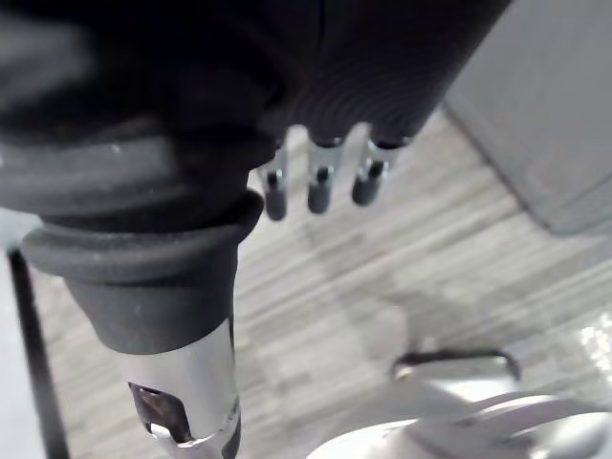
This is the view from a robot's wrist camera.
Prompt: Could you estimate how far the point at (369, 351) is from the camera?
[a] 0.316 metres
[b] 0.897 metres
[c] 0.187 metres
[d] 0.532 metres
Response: [d] 0.532 metres

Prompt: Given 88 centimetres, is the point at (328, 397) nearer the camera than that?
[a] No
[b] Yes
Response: [b] Yes

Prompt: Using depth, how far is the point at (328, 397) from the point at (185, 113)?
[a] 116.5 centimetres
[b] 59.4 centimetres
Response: [b] 59.4 centimetres

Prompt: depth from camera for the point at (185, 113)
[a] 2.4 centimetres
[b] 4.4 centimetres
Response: [b] 4.4 centimetres

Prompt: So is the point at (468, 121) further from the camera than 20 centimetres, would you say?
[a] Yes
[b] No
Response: [a] Yes

